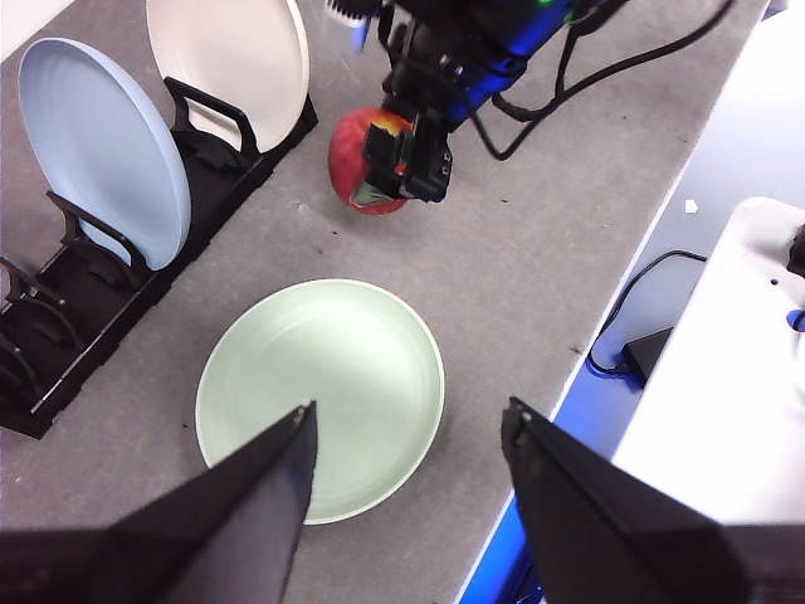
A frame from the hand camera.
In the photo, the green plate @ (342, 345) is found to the left of the gripper.
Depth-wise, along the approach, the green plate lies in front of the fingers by 33.2 centimeters.
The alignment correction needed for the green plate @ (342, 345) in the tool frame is 5.9 centimeters left and 13.4 centimeters down.
